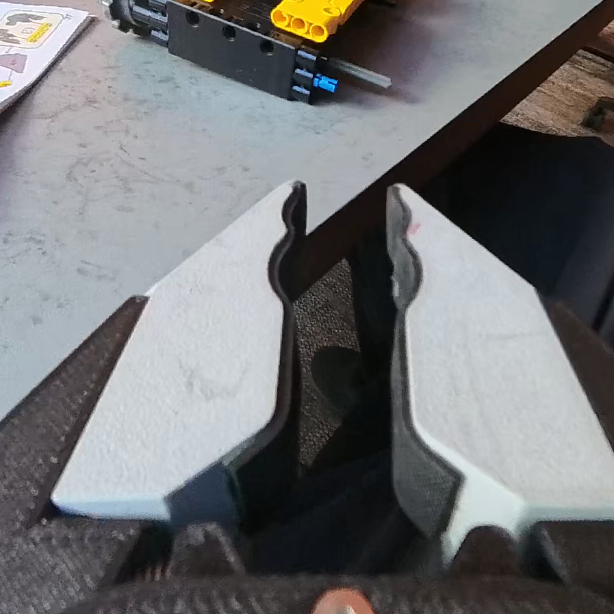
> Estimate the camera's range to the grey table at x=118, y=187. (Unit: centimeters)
approx. 18.6 cm
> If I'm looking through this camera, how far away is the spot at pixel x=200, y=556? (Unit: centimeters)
approx. 6.3 cm
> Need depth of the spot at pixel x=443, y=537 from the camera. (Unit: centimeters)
approx. 7.9 cm
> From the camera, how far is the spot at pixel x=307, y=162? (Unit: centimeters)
approx. 20.0 cm
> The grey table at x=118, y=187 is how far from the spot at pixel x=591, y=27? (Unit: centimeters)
approx. 31.1 cm
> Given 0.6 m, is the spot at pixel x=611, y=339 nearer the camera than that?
yes
